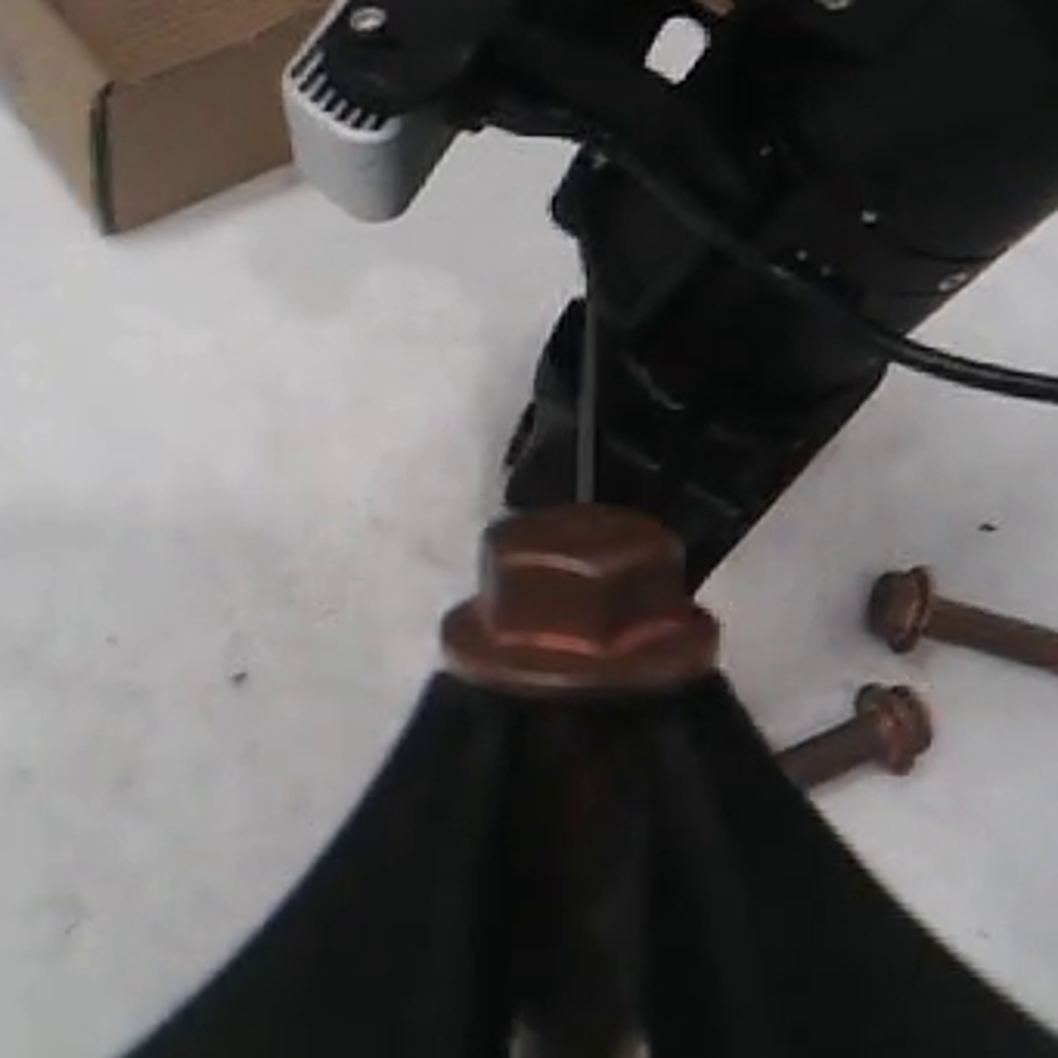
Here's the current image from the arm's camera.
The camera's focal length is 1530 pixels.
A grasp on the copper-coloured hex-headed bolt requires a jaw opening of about 1.7 cm.
